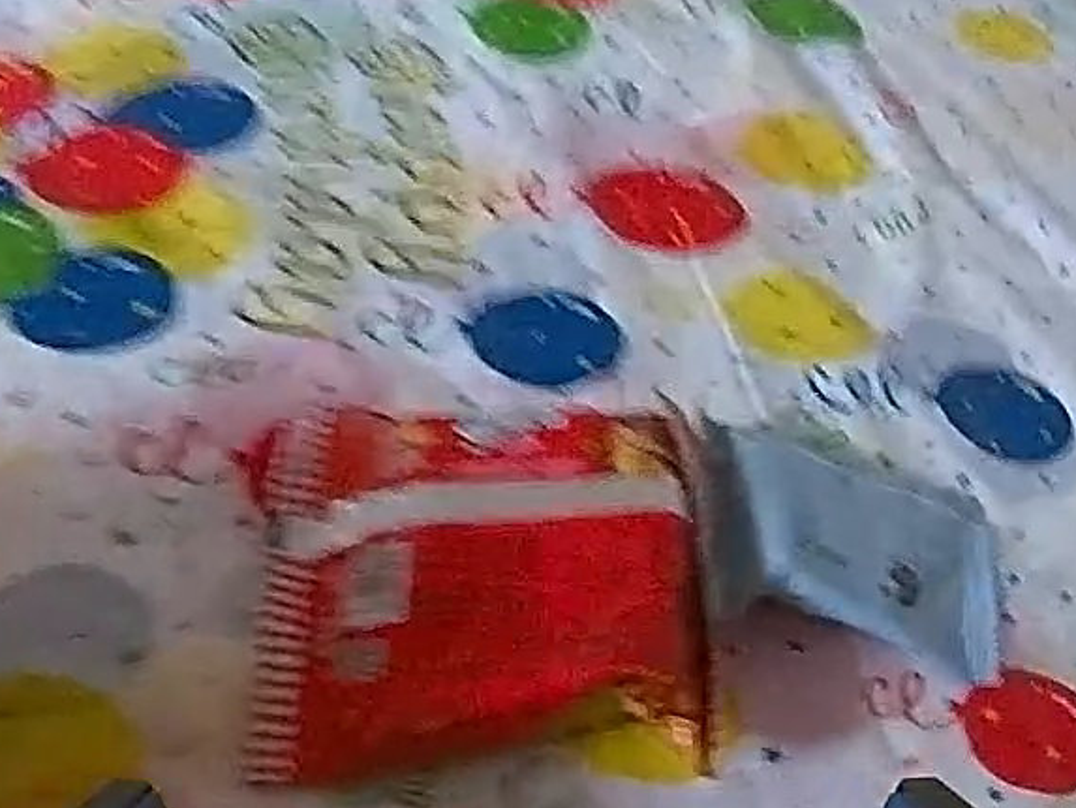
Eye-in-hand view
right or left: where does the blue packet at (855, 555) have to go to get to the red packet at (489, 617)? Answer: left
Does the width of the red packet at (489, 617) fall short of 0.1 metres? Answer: yes
